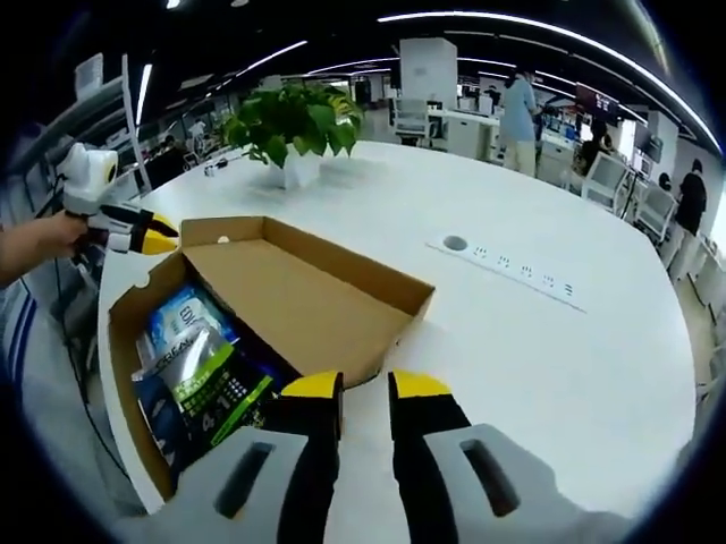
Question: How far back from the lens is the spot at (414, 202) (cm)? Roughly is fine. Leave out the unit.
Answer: 49

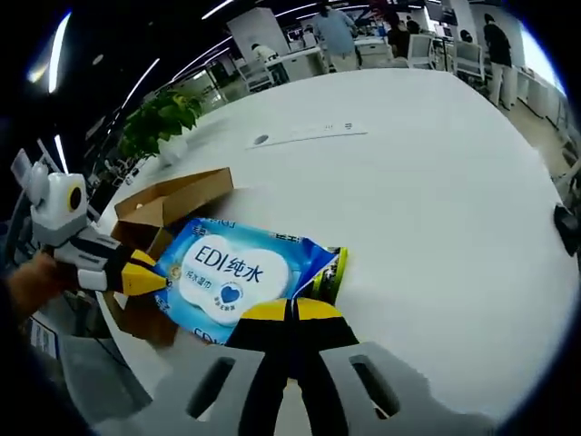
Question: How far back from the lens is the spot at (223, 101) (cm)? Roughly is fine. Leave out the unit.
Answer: 430

